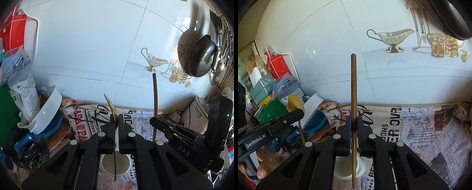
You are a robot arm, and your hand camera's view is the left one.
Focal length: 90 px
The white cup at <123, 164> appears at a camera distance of 8.0 inches.
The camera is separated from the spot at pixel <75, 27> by 7.7 inches.
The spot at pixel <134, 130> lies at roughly 15.8 inches from the camera.
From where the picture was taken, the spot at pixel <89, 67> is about 11.5 inches away.
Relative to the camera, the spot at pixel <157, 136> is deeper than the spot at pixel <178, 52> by 4.8 inches.
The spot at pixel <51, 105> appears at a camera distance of 8.0 inches.
